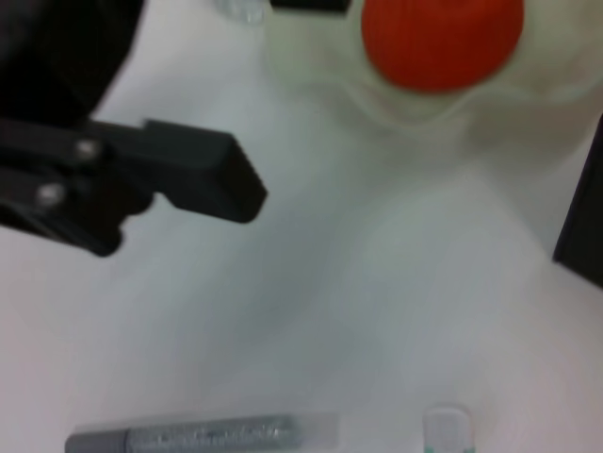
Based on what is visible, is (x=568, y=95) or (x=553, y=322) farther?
(x=568, y=95)

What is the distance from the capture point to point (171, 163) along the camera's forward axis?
0.497ft

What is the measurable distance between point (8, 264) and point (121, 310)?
0.283ft

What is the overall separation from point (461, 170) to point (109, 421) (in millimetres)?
220

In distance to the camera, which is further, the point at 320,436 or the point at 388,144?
the point at 388,144

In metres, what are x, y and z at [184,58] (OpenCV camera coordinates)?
(-0.083, -0.115, 0.388)

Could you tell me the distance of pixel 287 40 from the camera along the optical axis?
0.310 meters

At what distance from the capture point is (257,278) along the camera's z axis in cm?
30.2

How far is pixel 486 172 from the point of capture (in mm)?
300

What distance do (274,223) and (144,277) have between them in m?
0.078

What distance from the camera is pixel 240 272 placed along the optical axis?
306mm

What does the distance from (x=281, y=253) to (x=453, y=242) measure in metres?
0.090

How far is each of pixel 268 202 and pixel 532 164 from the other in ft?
0.465

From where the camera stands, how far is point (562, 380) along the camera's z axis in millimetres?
249

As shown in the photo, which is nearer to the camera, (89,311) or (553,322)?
(553,322)

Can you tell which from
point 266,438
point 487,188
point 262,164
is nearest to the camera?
point 266,438

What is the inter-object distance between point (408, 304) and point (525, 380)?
61 millimetres

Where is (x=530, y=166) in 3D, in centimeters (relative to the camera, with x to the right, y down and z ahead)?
(11.5, -3.2, 29.6)

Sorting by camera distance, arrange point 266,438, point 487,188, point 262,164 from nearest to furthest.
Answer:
point 266,438 < point 487,188 < point 262,164

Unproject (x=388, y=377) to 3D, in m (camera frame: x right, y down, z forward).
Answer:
(0.037, 0.069, 0.265)

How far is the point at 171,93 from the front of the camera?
376 millimetres

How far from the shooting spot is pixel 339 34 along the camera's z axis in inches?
13.55

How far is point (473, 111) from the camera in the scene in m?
0.317
